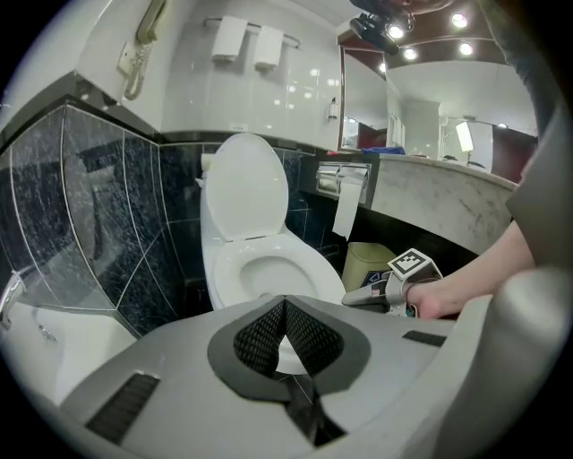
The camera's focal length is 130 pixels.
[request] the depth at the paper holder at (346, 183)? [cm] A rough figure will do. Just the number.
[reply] 56
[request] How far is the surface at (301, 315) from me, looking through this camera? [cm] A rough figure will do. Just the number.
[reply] 8
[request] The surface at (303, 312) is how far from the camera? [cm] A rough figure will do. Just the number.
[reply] 8
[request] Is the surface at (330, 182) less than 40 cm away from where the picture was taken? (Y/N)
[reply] N
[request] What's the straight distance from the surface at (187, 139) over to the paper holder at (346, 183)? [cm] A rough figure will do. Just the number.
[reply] 79
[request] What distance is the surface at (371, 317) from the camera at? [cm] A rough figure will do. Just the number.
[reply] 6
